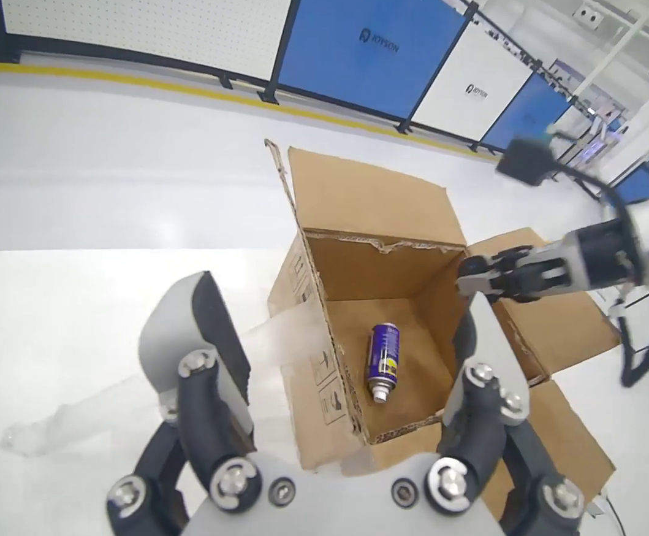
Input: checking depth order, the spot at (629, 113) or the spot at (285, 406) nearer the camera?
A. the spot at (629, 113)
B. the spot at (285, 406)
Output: B
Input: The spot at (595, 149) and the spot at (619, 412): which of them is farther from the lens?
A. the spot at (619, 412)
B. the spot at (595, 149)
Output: B
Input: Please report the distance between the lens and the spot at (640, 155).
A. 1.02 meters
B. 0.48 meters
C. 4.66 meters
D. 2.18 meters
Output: C
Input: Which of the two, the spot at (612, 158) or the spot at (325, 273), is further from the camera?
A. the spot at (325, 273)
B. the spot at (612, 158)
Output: B
